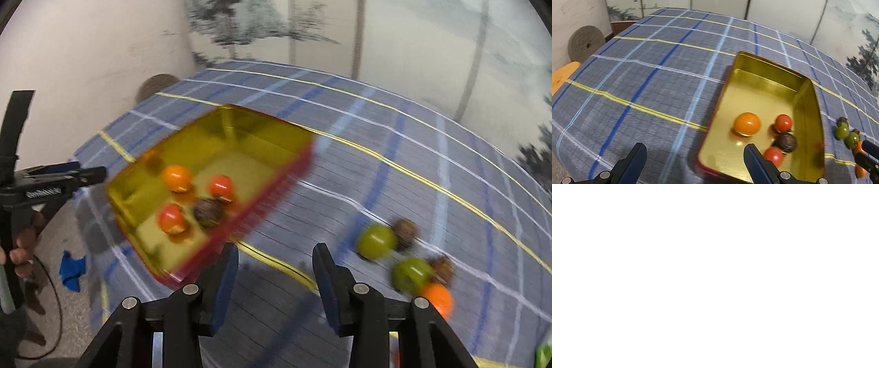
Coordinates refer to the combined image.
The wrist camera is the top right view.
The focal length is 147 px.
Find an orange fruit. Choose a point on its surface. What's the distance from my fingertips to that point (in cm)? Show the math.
Where the fingertips would meet: pixel (694, 143), depth ≈ 13.1 cm
Orange fruit: pixel (748, 123), depth ≈ 19.0 cm
Forward = object depth - fingertip depth = 19.0 - 13.1 = 5.9 cm
Right of the fingertips ≈ 7.4 cm
Down from the fingertips ≈ -0.9 cm
Total distance = √(forward² + right² + down²) = √(5.9² + 7.4² + (-0.9)²) = 9.5 cm
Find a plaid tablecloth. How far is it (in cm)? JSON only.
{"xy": [651, 86], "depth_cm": 26.8}
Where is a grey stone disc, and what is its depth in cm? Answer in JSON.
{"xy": [585, 43], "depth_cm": 109.1}
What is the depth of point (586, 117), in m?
0.218
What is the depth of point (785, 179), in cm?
6.4
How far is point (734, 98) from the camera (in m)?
0.256
